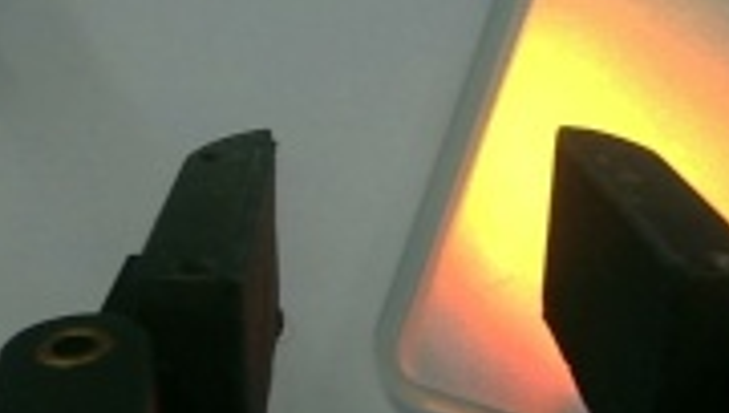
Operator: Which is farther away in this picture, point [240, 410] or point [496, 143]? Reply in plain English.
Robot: point [496, 143]
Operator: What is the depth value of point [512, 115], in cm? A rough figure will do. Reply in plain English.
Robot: I'd estimate 17 cm.
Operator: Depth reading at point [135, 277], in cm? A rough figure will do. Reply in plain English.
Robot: It's about 8 cm away.
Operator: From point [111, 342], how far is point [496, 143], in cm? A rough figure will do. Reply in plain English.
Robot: Just about 11 cm.
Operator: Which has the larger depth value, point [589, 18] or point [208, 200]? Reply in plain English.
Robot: Point [589, 18].
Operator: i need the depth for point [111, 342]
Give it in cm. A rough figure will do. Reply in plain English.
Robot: Depth: 8 cm.
